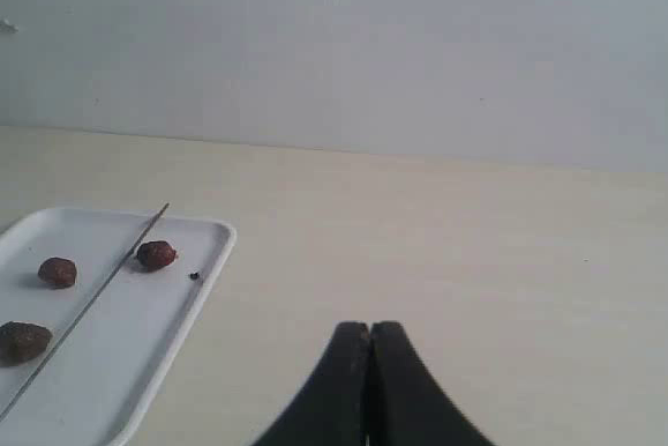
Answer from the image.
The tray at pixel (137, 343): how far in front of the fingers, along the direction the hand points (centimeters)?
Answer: 24.1 cm.
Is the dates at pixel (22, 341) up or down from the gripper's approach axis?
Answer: Down.
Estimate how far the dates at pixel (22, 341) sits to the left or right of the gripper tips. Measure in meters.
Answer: Left: 0.222 m.
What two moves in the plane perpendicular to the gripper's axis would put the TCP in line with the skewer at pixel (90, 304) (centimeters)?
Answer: Left: 20.6 cm, down: 14.6 cm.
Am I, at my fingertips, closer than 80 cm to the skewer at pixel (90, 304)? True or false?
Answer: True.
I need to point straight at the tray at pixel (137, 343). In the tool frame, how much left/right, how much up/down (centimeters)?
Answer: Left: 15.8 cm, down: 15.6 cm.
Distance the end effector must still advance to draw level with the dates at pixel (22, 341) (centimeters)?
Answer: 21.9 cm.
